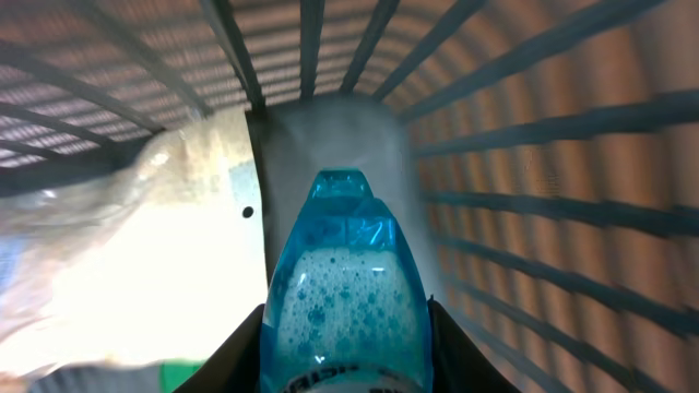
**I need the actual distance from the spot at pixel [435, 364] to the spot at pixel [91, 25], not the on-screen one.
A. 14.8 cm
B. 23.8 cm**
A. 14.8 cm

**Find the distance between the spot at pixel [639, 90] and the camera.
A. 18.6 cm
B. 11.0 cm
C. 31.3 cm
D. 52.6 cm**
B. 11.0 cm

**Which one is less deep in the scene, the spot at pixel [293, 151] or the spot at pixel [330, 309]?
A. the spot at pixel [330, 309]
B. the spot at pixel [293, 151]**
A. the spot at pixel [330, 309]

